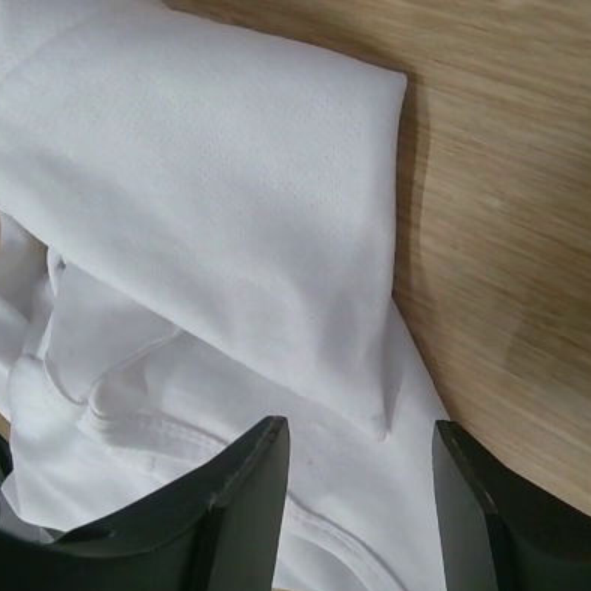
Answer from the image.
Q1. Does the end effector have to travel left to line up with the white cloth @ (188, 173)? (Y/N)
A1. Y

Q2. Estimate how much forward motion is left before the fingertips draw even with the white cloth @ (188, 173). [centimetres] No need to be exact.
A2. roughly 5 cm

